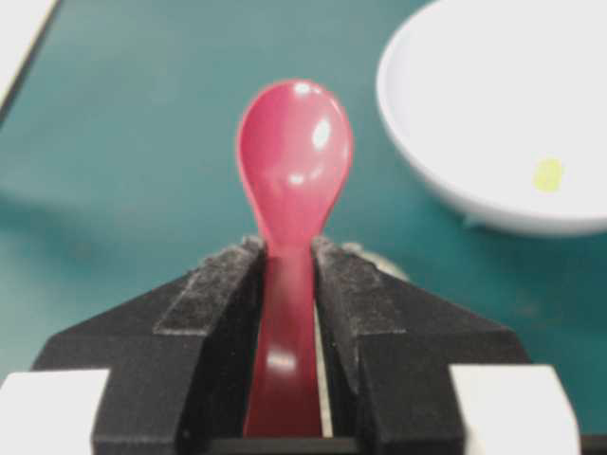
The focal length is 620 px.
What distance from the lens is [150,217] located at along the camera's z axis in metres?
0.344

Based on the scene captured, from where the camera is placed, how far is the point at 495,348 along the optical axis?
0.081 meters

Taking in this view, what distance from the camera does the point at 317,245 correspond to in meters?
0.147

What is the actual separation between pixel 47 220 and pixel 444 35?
24.1 centimetres

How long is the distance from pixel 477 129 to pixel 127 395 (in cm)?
29.8

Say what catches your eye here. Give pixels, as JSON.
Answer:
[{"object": "spoon", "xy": [293, 161]}]

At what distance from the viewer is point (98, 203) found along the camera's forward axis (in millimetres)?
354

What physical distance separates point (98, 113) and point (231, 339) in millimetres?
336

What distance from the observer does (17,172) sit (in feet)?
1.238

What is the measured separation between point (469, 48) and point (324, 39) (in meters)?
0.121

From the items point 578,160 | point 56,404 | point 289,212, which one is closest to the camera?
point 56,404

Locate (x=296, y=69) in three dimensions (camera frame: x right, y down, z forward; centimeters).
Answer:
(-0.2, -11.0, 40.5)

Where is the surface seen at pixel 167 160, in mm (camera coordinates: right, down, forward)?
(-79, -45, 369)

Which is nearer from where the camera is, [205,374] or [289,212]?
[205,374]

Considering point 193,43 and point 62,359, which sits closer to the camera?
point 62,359

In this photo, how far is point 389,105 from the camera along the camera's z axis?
0.931 ft

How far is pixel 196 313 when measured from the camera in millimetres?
99

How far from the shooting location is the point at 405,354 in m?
0.080
